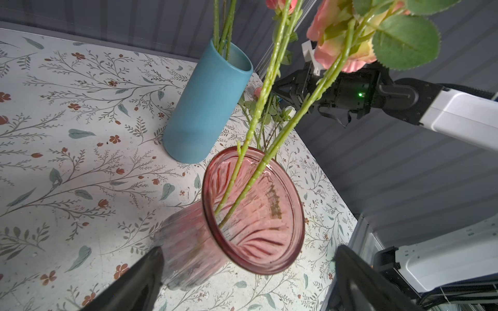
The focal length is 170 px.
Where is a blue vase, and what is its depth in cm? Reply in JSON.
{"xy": [215, 87], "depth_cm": 24.6}
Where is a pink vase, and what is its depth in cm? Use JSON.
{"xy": [184, 237], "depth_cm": 18.9}
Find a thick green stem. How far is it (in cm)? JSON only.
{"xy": [332, 72], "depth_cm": 14.0}
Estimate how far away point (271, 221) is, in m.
0.172
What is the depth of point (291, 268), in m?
0.386
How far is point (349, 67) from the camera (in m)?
0.160
